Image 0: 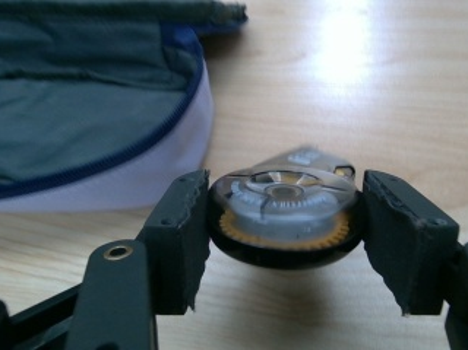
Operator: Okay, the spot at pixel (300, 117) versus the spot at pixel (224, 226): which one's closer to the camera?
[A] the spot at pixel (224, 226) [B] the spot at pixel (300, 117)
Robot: A
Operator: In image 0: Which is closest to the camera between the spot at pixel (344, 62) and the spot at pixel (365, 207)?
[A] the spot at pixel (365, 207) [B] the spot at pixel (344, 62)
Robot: A
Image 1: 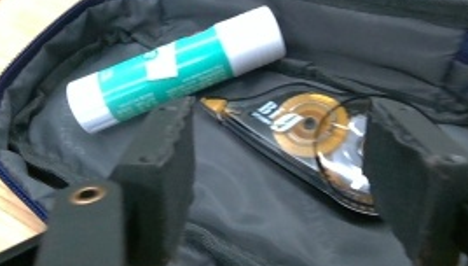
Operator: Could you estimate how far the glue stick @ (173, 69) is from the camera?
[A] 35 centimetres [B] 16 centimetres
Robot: B
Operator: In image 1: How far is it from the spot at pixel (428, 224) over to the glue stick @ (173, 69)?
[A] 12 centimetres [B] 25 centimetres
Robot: A
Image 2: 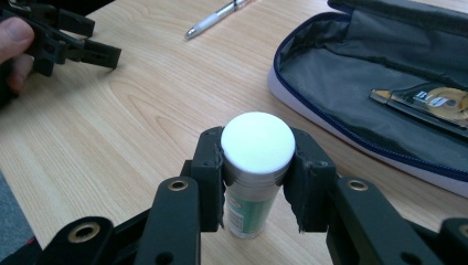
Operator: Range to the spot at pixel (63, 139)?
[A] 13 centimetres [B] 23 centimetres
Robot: B
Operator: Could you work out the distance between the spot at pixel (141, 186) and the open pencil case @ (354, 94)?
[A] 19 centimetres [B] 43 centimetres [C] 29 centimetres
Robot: A
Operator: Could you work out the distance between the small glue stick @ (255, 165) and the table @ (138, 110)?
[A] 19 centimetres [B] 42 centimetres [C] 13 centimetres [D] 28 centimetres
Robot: A
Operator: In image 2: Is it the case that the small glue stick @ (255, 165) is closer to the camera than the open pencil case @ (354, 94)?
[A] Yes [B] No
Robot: A
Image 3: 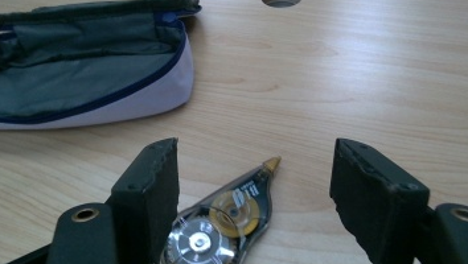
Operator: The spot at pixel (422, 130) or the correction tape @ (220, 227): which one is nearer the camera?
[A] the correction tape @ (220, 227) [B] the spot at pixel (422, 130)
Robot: A
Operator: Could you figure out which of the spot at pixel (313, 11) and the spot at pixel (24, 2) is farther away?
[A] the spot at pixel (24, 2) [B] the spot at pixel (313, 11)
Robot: A
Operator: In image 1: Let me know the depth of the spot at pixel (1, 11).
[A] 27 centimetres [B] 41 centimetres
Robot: A
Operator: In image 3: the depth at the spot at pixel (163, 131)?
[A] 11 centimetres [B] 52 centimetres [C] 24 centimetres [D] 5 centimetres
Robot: C
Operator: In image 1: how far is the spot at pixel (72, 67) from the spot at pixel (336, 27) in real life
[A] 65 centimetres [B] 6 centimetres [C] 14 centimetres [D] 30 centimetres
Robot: C
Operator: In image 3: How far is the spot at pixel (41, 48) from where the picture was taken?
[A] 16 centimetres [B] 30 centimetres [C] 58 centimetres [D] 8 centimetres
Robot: B
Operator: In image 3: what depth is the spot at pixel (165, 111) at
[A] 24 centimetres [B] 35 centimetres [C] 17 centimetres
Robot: A
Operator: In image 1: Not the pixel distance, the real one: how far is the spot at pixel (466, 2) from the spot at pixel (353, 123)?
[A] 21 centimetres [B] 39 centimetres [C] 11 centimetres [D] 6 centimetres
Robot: D
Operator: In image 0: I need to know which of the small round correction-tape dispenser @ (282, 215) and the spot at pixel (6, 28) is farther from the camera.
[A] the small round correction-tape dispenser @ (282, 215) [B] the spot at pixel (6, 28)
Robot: B
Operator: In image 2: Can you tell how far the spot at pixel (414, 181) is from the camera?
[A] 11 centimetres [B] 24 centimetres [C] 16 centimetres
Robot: C
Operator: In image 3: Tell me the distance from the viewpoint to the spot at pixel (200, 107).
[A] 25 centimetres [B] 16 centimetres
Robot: A
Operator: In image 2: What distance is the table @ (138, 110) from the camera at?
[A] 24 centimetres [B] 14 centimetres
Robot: A
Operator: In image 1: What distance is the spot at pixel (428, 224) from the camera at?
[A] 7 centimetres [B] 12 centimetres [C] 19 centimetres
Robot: A
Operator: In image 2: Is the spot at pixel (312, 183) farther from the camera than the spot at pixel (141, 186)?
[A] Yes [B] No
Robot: B
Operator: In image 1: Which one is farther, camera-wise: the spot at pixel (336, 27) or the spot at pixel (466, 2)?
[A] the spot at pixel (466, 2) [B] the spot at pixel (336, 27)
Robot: B
